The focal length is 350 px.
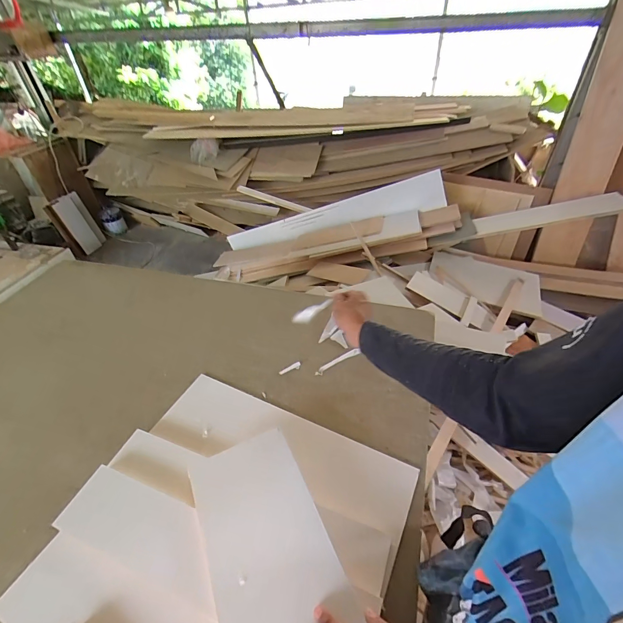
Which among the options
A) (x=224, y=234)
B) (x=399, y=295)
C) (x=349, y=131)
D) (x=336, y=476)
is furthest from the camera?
(x=224, y=234)

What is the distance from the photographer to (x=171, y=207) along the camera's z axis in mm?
2505

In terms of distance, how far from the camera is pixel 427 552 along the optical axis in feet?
3.598

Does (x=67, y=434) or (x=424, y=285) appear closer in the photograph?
(x=67, y=434)

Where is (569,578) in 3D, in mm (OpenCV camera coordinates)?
(194, 200, 260)

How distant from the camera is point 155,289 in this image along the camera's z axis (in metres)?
1.004

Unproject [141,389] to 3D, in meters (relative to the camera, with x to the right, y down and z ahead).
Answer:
(-0.377, 0.174, 0.766)

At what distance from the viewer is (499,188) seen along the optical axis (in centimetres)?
178.6

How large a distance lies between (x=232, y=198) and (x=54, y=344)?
1616mm

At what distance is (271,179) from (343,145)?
1.622 feet

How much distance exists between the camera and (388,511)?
53.3 centimetres

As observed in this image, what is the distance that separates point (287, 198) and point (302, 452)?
6.330 ft

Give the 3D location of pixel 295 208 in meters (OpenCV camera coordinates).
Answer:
(-0.103, -0.644, 2.150)

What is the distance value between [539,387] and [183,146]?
2457 millimetres

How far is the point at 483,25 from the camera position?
55.84 inches

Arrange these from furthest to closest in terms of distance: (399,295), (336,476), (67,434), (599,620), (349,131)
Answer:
(349,131)
(399,295)
(67,434)
(336,476)
(599,620)

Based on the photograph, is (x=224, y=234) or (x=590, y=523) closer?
(x=590, y=523)

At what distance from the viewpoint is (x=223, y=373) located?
767 millimetres

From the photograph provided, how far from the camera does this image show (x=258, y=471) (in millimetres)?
542

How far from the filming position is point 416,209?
1886 mm

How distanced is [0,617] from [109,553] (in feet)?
0.502

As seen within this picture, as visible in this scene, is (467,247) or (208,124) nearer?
(467,247)

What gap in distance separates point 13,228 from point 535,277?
3057 millimetres
